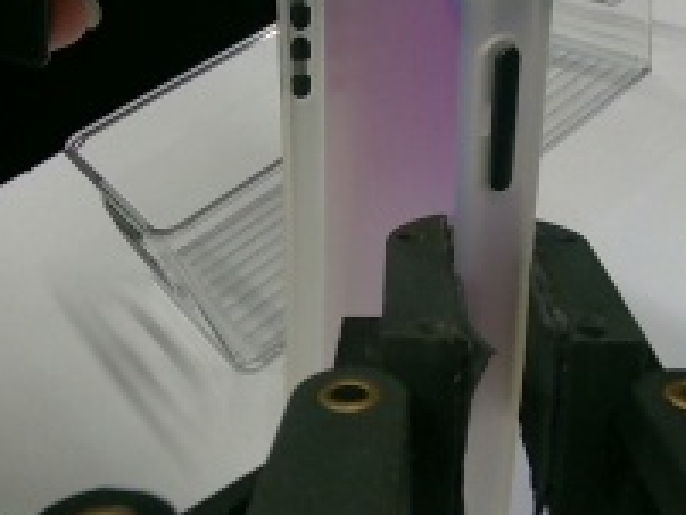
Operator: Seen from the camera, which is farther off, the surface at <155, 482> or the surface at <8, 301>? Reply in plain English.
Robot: In this photo, of the surface at <155, 482> and the surface at <8, 301>, the more distant one is the surface at <8, 301>.
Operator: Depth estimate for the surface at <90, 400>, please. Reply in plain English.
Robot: The camera sees the surface at <90, 400> at a depth of 0.303 m.
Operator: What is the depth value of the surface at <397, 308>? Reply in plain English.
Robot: Seen from the camera, the surface at <397, 308> lies at a depth of 0.082 m.
